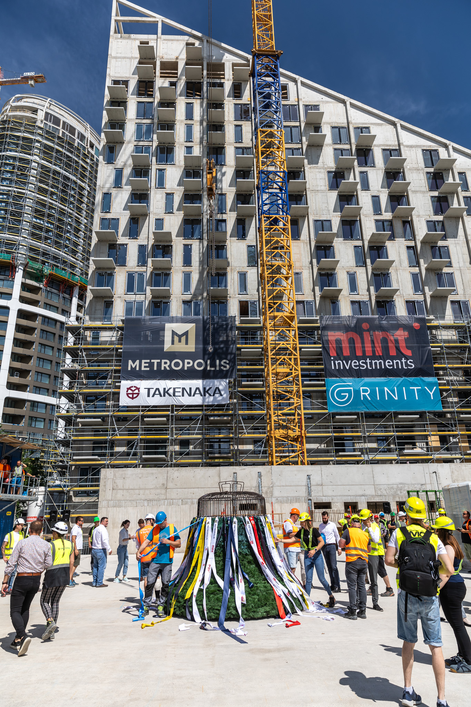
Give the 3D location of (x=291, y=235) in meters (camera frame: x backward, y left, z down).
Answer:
(-42.69, -4.87, -10.37)

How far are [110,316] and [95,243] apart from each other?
6.93 meters

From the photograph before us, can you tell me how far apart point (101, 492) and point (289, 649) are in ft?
79.5

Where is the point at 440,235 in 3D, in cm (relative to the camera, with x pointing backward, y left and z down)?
(-4341, -1825, -1051)

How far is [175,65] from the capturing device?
47.8m

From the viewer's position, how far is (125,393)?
3572 cm

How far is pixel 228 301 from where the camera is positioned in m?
41.7

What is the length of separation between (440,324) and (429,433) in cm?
954

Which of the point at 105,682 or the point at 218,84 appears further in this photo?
the point at 218,84

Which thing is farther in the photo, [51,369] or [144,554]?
[51,369]

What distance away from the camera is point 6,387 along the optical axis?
69875 mm

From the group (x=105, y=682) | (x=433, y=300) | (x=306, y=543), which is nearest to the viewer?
(x=105, y=682)

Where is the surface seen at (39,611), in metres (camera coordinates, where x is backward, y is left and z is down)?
(-10.66, 4.29, 5.65)

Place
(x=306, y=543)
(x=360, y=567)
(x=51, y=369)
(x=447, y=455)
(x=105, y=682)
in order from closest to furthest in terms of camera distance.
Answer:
(x=105, y=682) < (x=360, y=567) < (x=306, y=543) < (x=447, y=455) < (x=51, y=369)

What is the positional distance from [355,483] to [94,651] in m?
25.5

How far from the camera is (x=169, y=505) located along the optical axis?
28.4 m

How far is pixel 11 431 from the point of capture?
2692 inches

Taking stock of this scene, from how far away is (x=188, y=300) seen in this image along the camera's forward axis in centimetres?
4116

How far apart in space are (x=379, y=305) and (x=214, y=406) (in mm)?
17273

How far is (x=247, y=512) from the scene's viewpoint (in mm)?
11242

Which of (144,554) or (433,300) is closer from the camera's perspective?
(144,554)

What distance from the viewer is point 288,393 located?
3794 cm

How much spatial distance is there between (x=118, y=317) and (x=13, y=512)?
18.6 m
